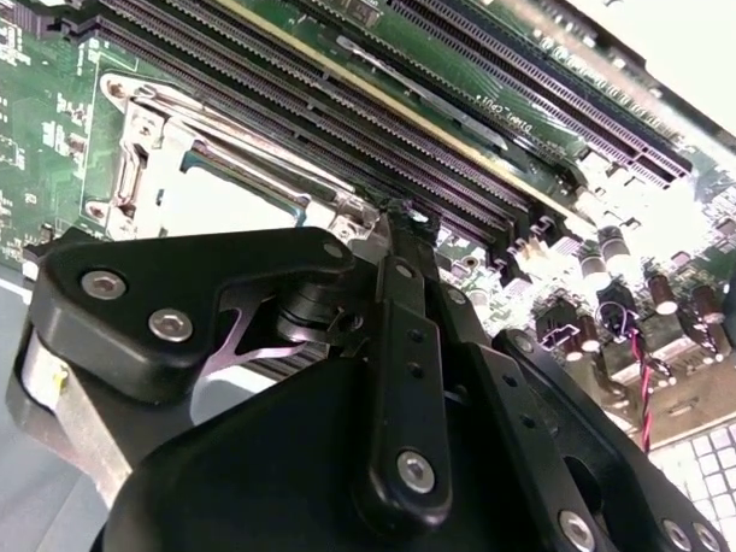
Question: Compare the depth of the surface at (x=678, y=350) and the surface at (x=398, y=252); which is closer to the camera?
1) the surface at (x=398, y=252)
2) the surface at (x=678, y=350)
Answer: 1

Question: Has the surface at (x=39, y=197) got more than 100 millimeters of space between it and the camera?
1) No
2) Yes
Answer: 2

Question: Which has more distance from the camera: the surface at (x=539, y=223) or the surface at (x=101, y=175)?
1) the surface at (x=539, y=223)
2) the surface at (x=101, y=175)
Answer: 2

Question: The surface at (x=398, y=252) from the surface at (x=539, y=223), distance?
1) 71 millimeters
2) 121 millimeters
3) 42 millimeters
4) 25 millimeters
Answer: 3

